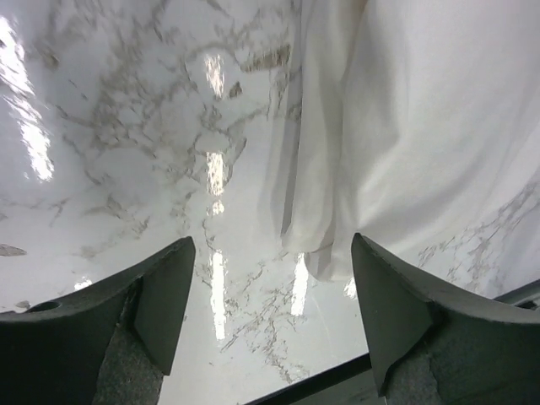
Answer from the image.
Distance from the fingertips to the marble near column 147, row 111: 81mm.
The white cloth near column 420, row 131 lies to the gripper's right.
